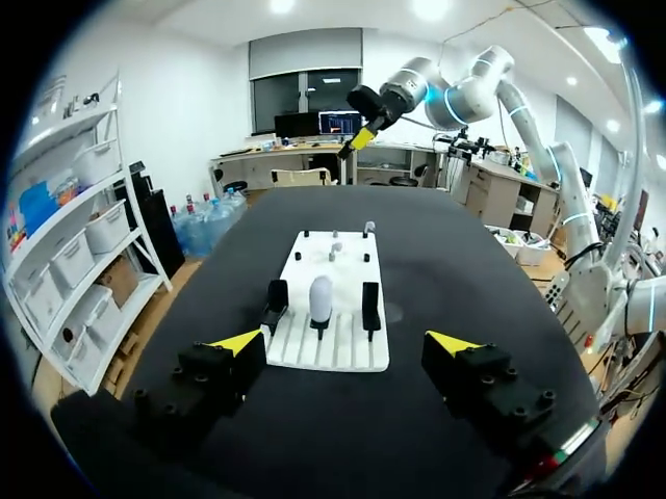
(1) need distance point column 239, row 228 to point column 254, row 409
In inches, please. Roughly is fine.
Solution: 17 in
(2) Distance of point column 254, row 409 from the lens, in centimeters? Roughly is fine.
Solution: 17 cm
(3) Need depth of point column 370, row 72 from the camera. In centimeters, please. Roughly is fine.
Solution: 205 cm
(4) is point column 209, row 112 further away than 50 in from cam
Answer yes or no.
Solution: yes
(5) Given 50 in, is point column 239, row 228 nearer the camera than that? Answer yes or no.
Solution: yes
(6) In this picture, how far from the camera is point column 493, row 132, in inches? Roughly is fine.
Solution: 81 in
